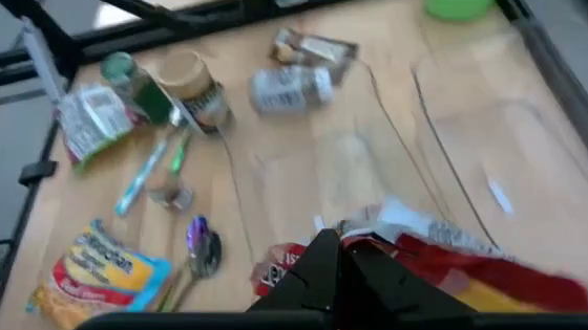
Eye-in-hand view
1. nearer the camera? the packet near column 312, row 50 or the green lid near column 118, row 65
The green lid
